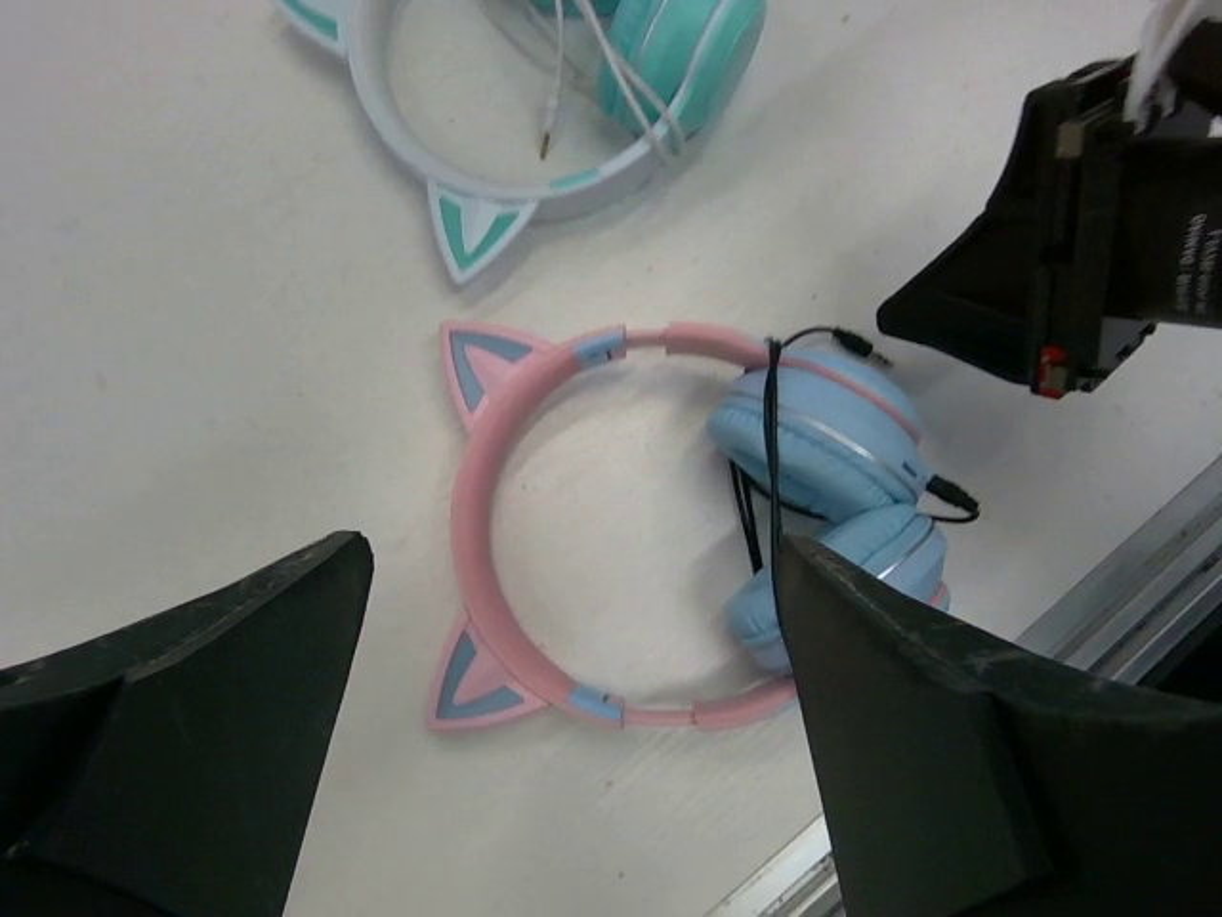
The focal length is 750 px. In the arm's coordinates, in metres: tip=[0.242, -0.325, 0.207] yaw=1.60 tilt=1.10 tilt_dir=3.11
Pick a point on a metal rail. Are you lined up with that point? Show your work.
Metal rail: at (1127, 574)
Where the gripper would land, going straight down: (538, 592)
Error right in the image ~ 0.286 m
Error up in the image ~ 0.011 m
Image right, in the arm's axes = (cos(yaw), sin(yaw)) = (cos(1.60), sin(1.60)) = (-0.029, 1.000)
Image up, in the arm's axes = (-sin(yaw), cos(yaw)) = (-1.000, -0.029)
Move = error right * image right + error up * image up = 0.286 * (-0.029, 1.000) + 0.011 * (-1.000, -0.029) = (-0.019, 0.286) m
Goal = tip + move = (0.242, -0.325) + (-0.019, 0.286) = (0.223, -0.039) m
Distance to move = sqrt((-0.019)**2 + 0.286**2) = 0.287 m
Lined up (within 0.02 m)? 0.287 >= 0.02, so no
